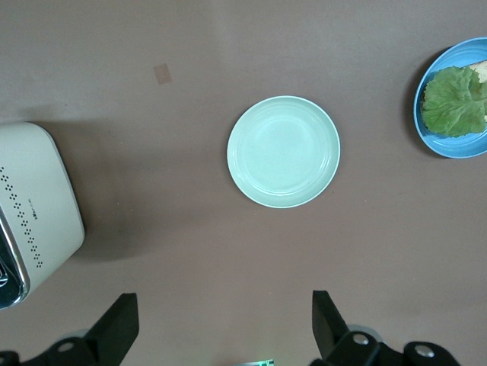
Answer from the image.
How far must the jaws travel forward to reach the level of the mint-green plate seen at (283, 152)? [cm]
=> 37.8
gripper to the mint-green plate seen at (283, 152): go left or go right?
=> right
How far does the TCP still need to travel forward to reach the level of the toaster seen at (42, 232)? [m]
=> 0.273
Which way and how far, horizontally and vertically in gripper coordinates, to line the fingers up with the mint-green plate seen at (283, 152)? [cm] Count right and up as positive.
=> (7.7, 9.1)
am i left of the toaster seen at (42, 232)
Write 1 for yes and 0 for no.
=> 0
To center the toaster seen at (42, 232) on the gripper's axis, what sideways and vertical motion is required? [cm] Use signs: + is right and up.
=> (-29.5, -3.1)
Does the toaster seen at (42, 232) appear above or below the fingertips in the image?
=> above
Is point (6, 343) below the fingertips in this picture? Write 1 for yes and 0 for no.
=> 1
